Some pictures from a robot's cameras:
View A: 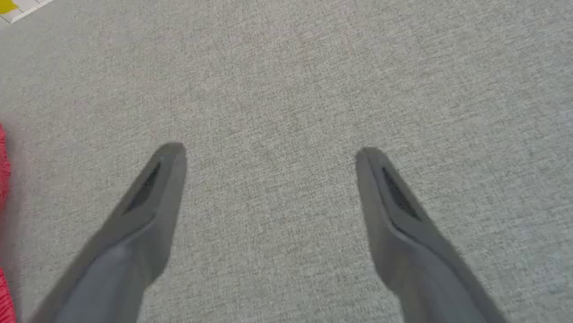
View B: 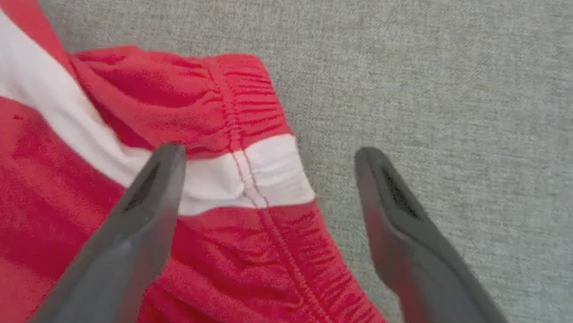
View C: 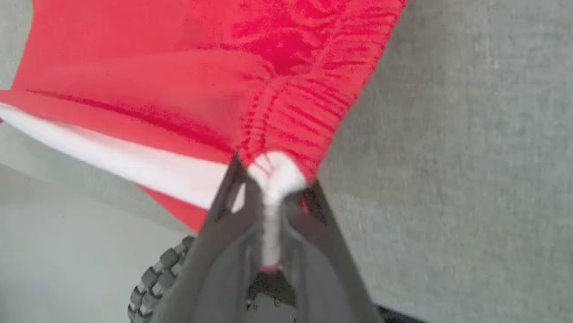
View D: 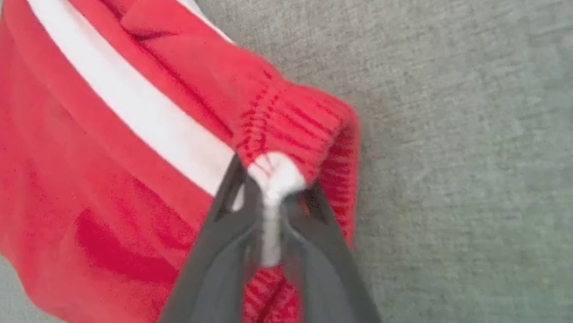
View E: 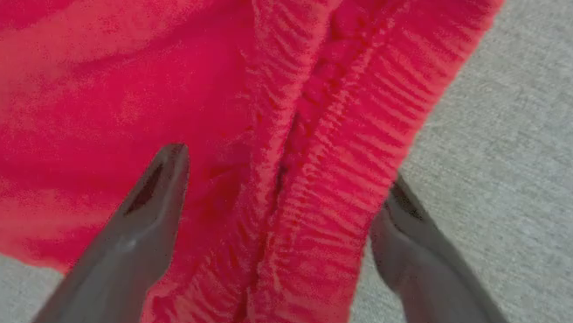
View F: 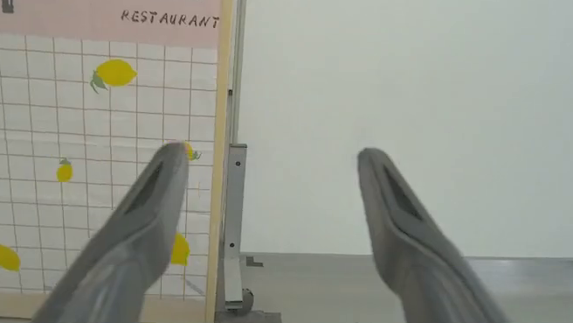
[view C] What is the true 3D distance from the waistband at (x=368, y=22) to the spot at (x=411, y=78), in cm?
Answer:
about 2.2 centimetres
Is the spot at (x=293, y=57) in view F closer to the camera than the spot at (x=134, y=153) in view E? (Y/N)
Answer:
N
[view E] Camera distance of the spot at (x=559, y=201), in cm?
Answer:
about 12.8 centimetres
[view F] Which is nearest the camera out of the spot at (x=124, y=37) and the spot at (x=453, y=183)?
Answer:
the spot at (x=124, y=37)
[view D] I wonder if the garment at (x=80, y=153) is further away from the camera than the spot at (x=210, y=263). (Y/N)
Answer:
Y
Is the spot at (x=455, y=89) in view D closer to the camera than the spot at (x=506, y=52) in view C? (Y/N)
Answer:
Y
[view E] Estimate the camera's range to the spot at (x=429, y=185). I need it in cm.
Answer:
about 12.8 centimetres
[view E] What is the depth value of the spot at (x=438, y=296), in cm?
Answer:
about 7.5 centimetres
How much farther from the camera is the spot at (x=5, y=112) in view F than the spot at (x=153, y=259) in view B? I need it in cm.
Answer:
67.0 centimetres
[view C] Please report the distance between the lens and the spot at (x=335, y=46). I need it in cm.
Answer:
about 13.9 centimetres
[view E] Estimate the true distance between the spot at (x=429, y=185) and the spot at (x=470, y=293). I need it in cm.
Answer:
about 5.8 centimetres
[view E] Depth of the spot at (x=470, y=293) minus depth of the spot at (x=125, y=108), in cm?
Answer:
about -4.4 centimetres
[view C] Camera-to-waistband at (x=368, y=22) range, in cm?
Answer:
about 13.4 centimetres
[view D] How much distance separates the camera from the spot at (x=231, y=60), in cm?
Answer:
about 12.0 centimetres
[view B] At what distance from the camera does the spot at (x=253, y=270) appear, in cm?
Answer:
about 11.9 centimetres
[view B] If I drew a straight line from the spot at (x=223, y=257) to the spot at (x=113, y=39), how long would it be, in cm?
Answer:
about 8.7 centimetres
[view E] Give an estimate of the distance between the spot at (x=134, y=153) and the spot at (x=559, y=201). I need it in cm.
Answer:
about 12.0 centimetres
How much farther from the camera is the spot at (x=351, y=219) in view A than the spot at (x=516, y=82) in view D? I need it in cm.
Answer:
8.5 centimetres
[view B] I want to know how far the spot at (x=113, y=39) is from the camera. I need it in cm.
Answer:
about 14.8 centimetres
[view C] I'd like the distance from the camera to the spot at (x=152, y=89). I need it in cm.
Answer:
about 18.5 centimetres
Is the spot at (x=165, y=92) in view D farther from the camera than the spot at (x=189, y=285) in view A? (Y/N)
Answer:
N
